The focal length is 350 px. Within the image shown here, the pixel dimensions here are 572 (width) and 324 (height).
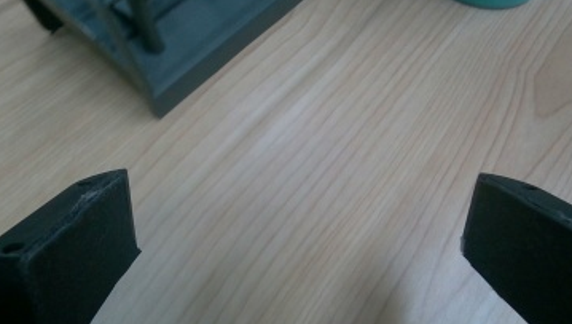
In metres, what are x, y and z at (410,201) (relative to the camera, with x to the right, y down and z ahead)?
(0.049, 0.016, 0.138)

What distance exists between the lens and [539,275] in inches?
2.82

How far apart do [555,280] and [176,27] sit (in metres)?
0.16

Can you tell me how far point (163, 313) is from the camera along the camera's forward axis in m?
0.12

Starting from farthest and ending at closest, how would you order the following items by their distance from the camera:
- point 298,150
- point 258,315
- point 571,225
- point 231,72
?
point 231,72 > point 298,150 > point 258,315 > point 571,225

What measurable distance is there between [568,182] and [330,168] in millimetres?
94

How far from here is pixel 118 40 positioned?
13.0cm

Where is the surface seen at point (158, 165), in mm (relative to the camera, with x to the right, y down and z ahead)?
(-54, 1, 144)

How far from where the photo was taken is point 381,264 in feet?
0.41

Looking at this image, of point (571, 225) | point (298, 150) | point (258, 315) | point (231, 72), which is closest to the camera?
point (571, 225)

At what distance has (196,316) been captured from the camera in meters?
0.12

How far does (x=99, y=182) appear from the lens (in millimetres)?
74

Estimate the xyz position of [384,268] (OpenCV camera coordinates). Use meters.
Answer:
(0.035, 0.038, 0.125)

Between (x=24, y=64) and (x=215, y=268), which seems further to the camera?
(x=24, y=64)

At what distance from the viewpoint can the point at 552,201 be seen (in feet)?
0.24

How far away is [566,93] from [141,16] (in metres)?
0.19

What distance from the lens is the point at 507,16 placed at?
0.19m

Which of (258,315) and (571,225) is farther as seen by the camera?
(258,315)

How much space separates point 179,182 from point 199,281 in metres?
0.04

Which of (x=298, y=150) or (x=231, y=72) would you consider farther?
(x=231, y=72)

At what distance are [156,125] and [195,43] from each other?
0.04m

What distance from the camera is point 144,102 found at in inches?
6.30

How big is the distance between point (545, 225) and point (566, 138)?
0.11 meters
